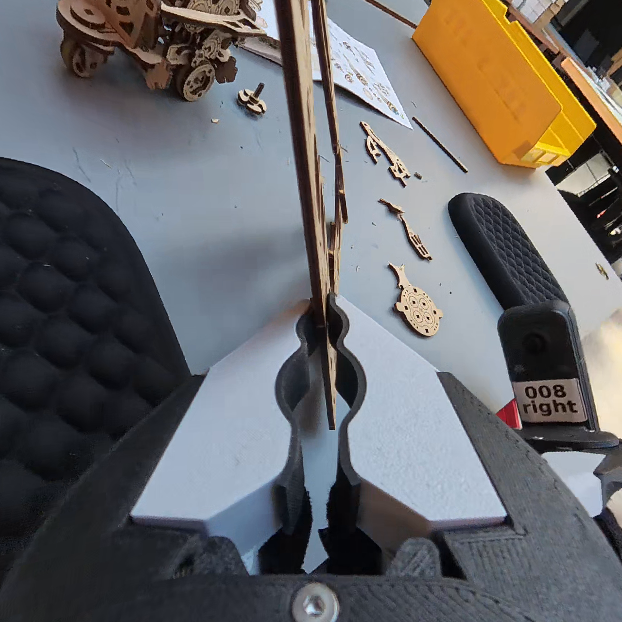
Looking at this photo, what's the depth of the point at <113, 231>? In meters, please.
~0.170m
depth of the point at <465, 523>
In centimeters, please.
~6.0cm
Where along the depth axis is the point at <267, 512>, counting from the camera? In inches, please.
~2.7in
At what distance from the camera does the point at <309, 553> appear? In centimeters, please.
~16.0cm
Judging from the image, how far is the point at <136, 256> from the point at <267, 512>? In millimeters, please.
~135mm
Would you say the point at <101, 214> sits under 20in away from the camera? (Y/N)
Y
